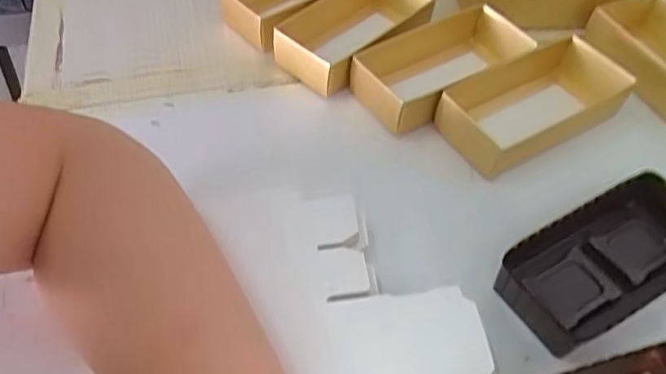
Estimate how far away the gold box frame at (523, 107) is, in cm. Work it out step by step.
Opposite edges: (450, 144), (612, 61)
True span ~ 11.8 cm
Span in the image = sqrt((612 - 450)**2 + (144 - 61)**2) = 182 px
Focal length ~ 580 px
Distance = focal length * true span / span in the image = 580 * 11.8 / 182 = 37.6 cm
